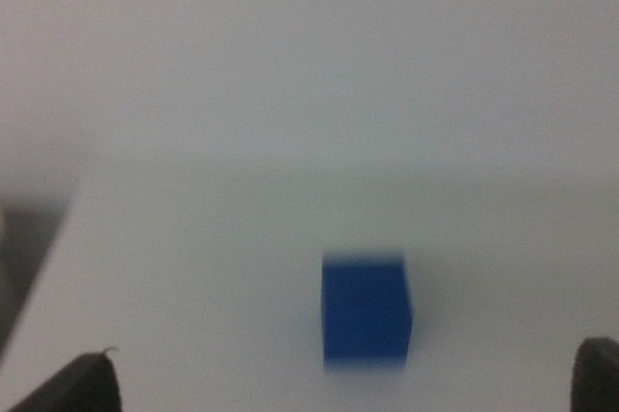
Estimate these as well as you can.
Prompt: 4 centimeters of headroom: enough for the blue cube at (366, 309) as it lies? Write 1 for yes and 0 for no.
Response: 0

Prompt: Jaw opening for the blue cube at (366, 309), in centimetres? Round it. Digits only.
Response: 5

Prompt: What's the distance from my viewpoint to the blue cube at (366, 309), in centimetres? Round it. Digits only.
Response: 42

